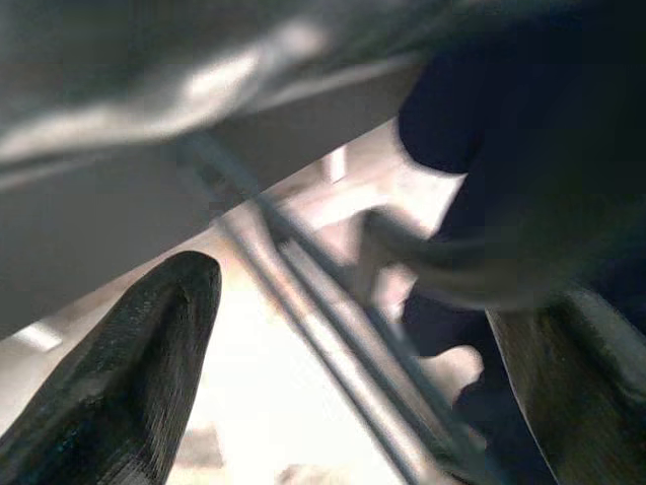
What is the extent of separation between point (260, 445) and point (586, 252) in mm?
796

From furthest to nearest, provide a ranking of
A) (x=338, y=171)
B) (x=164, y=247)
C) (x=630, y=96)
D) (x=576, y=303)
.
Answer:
1. (x=338, y=171)
2. (x=164, y=247)
3. (x=576, y=303)
4. (x=630, y=96)

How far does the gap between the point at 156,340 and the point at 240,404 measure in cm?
78.9

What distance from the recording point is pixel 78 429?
5.3 cm

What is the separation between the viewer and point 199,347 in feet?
0.28

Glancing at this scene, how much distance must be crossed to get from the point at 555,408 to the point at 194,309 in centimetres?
6.9

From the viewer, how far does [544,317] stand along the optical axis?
7.4 centimetres

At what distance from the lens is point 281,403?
0.79 m

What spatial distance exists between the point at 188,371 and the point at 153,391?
0.60 inches

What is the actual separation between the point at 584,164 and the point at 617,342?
34 mm

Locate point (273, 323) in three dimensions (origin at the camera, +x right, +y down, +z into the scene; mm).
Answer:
(-104, 170, 863)

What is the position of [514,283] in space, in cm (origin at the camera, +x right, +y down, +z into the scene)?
(3.5, 0.8, 7.5)

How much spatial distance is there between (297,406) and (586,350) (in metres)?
0.78

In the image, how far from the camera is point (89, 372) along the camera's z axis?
59 millimetres

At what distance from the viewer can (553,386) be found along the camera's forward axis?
0.235ft

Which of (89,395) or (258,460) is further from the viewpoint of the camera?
(258,460)

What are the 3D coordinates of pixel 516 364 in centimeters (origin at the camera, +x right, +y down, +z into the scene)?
(3.9, 2.5, 8.2)

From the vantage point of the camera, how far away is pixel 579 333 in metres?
0.07

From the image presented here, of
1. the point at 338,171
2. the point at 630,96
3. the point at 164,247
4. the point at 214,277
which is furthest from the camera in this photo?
the point at 338,171

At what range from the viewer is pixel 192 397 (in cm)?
8.4

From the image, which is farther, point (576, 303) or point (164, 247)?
point (164, 247)

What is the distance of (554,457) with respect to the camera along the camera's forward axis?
7.1 centimetres

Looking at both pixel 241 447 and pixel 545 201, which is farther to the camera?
pixel 241 447
